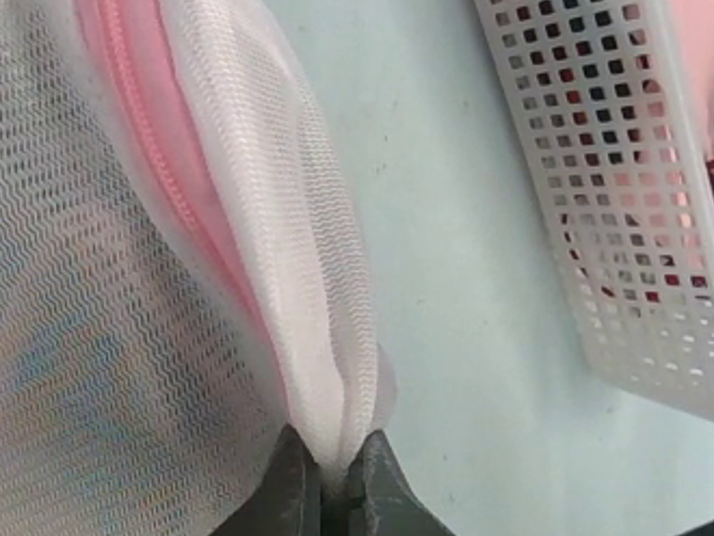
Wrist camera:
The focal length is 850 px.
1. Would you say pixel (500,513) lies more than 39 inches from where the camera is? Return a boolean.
False
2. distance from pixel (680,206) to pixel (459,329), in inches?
4.4 inches.
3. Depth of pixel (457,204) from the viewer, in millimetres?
406 millimetres.
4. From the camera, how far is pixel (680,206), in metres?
0.376 metres.
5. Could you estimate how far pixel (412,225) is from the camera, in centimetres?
38.1 centimetres.
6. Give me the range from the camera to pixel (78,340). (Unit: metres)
0.148 metres.
